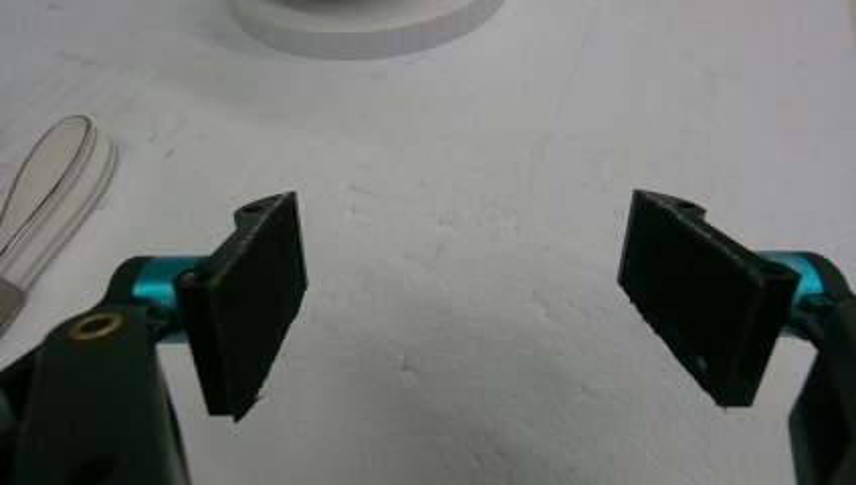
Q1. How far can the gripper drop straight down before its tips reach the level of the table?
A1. about 3.4 centimeters

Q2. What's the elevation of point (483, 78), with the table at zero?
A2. about 0.0 centimeters

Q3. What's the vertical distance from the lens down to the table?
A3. about 13.1 centimeters

